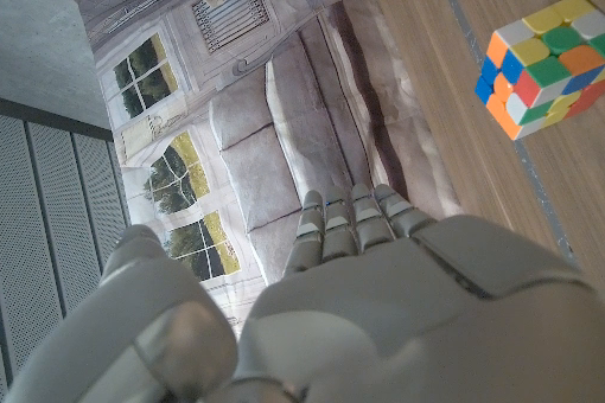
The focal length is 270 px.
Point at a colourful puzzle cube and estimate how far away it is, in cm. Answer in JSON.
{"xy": [561, 52], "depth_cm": 16.5}
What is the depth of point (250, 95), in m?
0.600
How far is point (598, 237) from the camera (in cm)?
23.0
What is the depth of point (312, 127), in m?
0.569
